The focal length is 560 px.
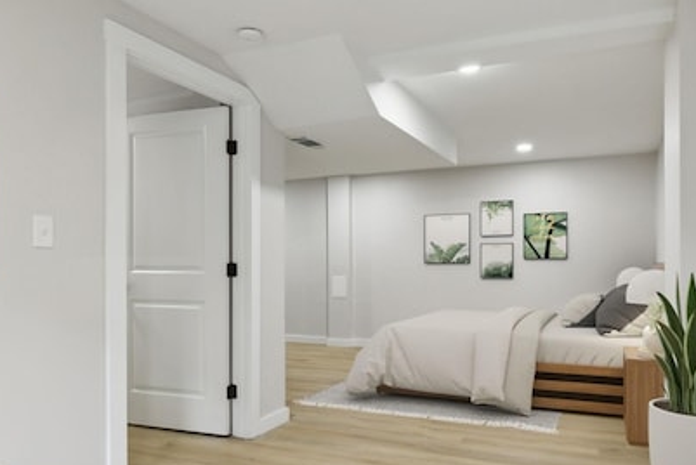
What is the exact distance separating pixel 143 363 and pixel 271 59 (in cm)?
213

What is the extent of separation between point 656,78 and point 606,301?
1780 mm

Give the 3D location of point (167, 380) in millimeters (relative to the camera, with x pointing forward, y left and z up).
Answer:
(3650, 1184, -983)

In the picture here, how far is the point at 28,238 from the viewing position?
7.25 ft

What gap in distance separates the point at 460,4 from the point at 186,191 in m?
2.02

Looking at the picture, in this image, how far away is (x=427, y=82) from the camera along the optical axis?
4.04 meters

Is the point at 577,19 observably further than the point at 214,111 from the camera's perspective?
No

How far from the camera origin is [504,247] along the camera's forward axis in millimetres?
6678

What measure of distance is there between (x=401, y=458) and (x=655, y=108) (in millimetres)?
3473

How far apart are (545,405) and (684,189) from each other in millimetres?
2209

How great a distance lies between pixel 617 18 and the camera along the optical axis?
110 inches

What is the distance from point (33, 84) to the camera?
227 cm

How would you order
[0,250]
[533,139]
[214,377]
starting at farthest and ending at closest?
[533,139]
[214,377]
[0,250]

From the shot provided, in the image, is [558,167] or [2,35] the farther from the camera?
[558,167]

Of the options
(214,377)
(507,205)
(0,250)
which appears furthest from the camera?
(507,205)

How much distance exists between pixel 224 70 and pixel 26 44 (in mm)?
1267

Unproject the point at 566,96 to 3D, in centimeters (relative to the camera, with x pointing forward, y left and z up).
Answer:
(421, -165, 102)

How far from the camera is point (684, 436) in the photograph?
6.53ft

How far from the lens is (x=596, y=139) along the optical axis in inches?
217

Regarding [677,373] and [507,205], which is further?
[507,205]

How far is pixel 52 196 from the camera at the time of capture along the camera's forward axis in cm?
231

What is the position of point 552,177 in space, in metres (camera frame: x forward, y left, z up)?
(6.52, -2.42, 0.63)

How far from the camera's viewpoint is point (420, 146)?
4685 millimetres
